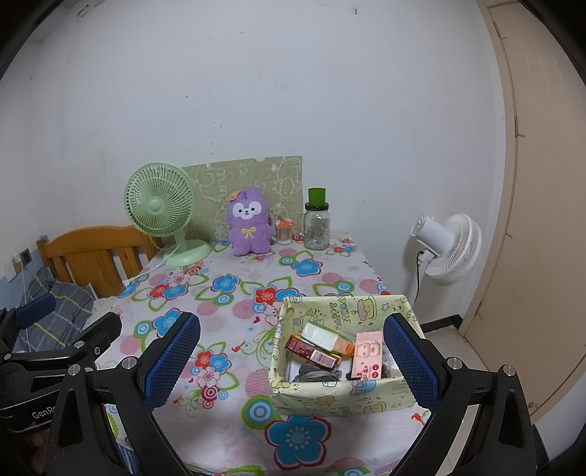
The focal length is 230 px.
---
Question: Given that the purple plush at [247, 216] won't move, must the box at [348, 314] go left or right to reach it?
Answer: left

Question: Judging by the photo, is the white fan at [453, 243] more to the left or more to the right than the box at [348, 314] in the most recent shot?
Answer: right

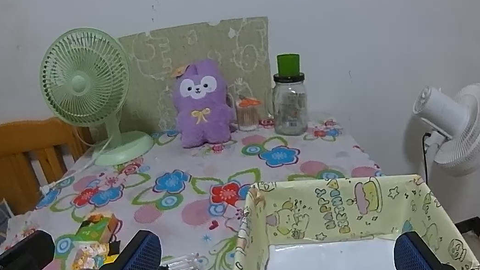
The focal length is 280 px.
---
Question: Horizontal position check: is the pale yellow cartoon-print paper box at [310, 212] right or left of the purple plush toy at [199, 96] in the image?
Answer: right

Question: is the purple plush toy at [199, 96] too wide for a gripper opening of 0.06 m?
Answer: yes

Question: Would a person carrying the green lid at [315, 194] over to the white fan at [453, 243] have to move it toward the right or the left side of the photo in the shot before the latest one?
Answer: right

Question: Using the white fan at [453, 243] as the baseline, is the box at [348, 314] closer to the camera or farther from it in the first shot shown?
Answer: closer

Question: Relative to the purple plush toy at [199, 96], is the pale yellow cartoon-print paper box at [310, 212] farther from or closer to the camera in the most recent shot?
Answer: closer

